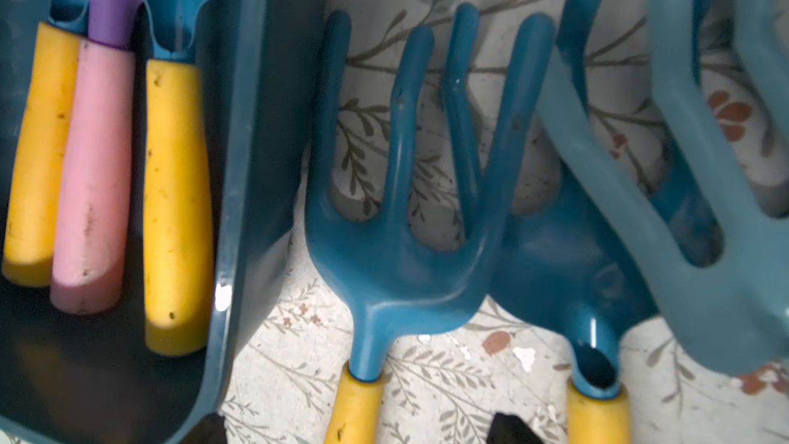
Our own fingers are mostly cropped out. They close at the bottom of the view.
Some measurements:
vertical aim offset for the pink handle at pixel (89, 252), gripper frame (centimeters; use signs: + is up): +0.6
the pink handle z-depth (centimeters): 15.4
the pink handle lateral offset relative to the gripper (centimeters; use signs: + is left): +11.0
